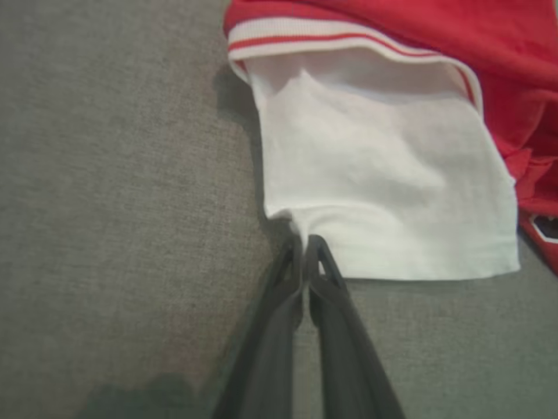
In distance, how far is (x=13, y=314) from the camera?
3.52 inches

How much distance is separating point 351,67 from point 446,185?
0.212 feet

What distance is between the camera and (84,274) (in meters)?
0.10

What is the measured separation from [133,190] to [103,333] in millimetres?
49

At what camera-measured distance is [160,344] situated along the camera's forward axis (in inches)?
3.86

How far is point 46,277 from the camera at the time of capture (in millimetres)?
94

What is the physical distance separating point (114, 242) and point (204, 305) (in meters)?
0.04

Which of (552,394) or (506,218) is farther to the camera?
(552,394)

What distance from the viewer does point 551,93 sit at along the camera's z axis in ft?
0.39

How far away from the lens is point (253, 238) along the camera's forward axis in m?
0.12

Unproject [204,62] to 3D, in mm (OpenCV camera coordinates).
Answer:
(-34, -68, 139)

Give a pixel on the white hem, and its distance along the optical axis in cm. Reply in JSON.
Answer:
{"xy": [404, 255], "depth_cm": 12.3}

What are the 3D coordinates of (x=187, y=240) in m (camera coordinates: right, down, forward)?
(-0.033, 0.012, 0.109)

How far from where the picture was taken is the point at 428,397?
0.395ft

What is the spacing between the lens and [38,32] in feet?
0.39

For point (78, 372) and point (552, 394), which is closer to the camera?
point (78, 372)

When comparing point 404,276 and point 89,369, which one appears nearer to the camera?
point 89,369

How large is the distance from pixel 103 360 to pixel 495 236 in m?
0.16
